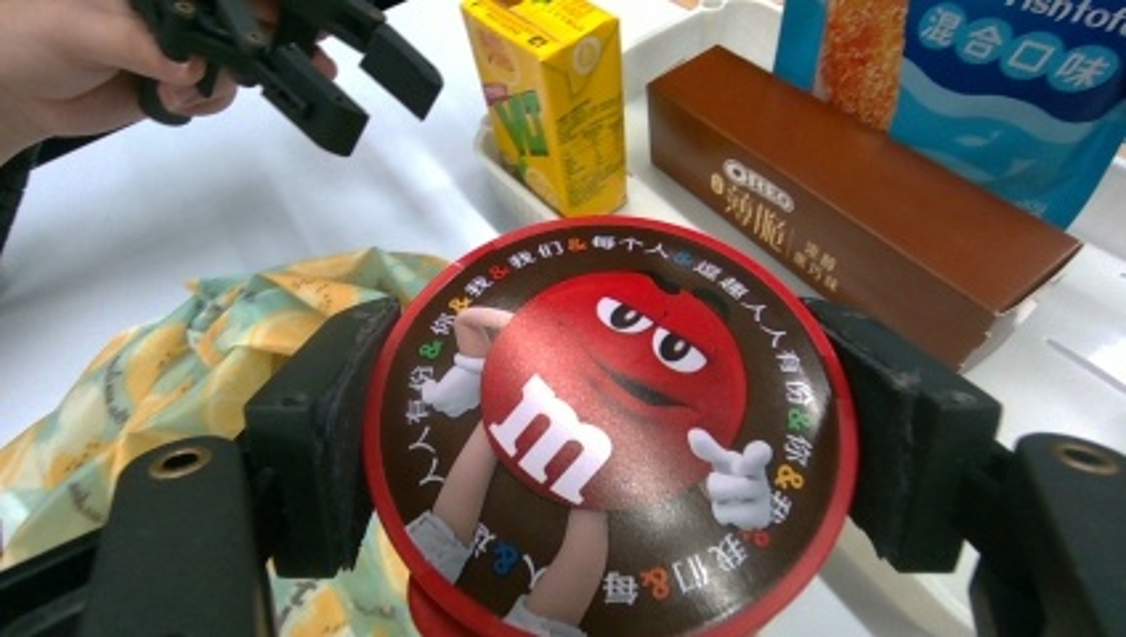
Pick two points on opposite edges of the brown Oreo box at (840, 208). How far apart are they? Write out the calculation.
Actual span ≈ 6.8 cm
Endpoints: (802, 278), (881, 134)
Span in the image = √((881 - 802)² + (278 - 134)²) = 164 px
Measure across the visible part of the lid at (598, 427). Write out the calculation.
Actual span ≈ 6.8 cm
Endpoints: (365, 427), (853, 427)
Span in the image = 853 - 365 = 488 px
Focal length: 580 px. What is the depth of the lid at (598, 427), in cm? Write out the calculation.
Depth = focal length · actual span / span in the image = 580 · 6.8 / 488 = 8.1 cm
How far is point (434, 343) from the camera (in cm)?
8.8
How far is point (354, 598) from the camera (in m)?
0.220
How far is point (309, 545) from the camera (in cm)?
7.3
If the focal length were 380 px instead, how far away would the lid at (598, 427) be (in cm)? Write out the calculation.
Depth = focal length · actual span / span in the image = 380 · 6.8 / 488 = 5.3 cm
